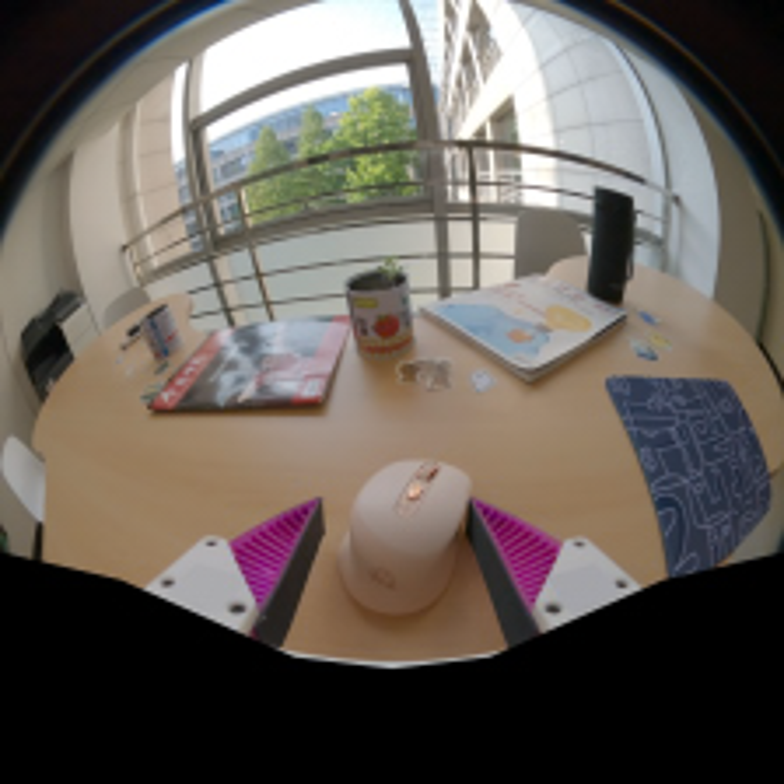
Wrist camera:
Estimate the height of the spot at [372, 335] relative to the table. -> approx. 3.3cm
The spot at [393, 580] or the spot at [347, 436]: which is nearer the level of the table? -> the spot at [347, 436]
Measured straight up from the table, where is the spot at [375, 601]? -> approx. 1.9cm
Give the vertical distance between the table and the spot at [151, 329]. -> approx. 6.5cm
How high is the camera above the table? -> approx. 20.0cm
